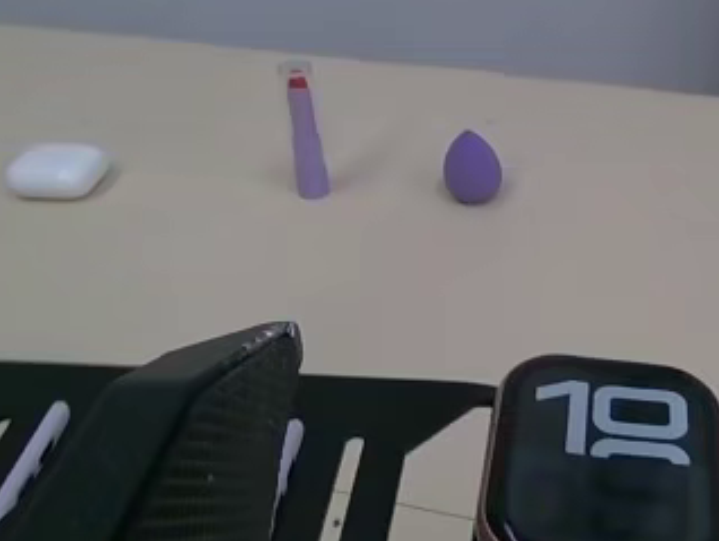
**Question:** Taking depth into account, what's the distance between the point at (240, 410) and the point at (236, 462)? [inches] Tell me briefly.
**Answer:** My estimate is 0.2in.

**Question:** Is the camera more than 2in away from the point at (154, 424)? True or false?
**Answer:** True.

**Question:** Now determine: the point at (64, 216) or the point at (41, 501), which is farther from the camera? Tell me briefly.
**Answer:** It would be the point at (64, 216).

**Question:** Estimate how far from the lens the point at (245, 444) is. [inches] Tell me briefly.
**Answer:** Close to 3.5in.

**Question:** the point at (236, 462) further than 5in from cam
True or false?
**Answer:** False.

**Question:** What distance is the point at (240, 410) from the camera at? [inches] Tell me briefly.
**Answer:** 3.4in, roughly.

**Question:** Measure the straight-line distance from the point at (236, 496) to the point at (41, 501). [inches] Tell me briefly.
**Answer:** Close to 0.8in.

